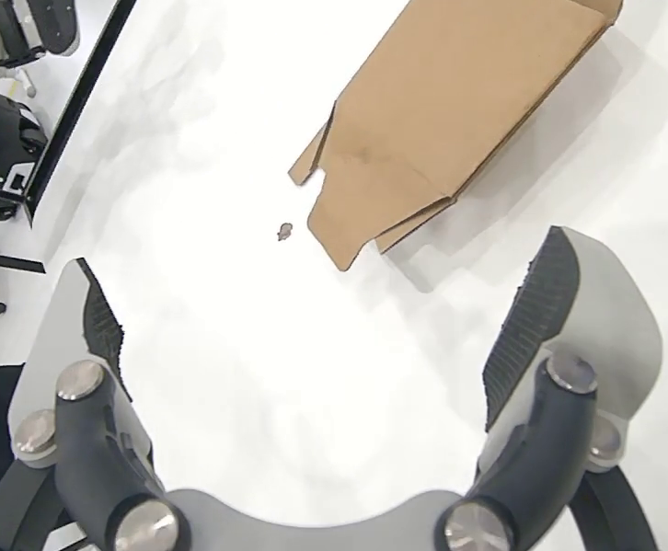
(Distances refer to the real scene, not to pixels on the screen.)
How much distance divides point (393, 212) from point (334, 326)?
96 millimetres

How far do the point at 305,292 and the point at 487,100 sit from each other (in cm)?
16.0

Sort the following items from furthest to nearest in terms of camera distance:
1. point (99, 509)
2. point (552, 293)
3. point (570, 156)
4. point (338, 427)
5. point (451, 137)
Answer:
point (338, 427) > point (570, 156) > point (451, 137) > point (552, 293) > point (99, 509)

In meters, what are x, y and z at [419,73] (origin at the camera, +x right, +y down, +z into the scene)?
(0.036, -0.086, 0.186)

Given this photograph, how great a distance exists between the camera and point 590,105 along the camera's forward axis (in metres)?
0.20

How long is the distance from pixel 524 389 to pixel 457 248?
5.99 inches

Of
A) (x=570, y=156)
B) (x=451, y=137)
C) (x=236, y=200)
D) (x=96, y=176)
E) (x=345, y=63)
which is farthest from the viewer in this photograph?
(x=96, y=176)

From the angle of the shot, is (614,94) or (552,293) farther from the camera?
(614,94)

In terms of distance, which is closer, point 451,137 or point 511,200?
point 451,137

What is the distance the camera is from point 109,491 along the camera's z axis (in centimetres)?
6.8

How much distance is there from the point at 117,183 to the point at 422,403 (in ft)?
1.20

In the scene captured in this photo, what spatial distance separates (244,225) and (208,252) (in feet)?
0.13

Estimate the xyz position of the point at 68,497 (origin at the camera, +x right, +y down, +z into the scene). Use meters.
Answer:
(-0.039, 0.033, 0.070)

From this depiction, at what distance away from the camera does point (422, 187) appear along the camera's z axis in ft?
0.60

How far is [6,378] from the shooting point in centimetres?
95.4

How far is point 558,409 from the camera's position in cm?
7.4

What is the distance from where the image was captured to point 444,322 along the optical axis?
0.23 m

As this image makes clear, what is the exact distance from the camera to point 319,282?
0.908 feet

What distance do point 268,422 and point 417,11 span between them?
240 mm

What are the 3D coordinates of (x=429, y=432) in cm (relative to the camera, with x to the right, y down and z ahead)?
(4.4, 7.5, 22.4)

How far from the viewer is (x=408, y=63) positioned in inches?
7.48

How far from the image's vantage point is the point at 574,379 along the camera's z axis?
0.08 meters

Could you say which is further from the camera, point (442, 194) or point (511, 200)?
point (511, 200)
